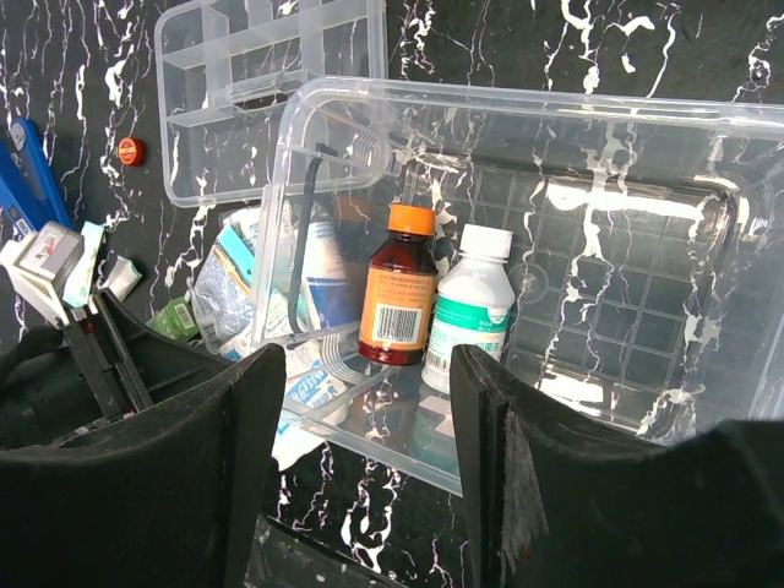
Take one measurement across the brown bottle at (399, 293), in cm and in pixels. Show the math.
Real size ~ 9.7 cm
Opposite edges: (388, 364), (413, 206)
Size in the image = sqrt((413 - 388)**2 + (364 - 206)**2) = 160 px
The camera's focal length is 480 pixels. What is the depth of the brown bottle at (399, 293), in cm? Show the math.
Depth = focal length * real size / size in the image = 480 * 9.7 / 160 = 29.1 cm
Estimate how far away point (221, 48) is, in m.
0.384
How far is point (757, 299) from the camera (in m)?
0.249
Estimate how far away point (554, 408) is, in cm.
9.2
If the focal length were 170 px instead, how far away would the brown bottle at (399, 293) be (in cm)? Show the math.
Depth = focal length * real size / size in the image = 170 * 9.7 / 160 = 10.3 cm
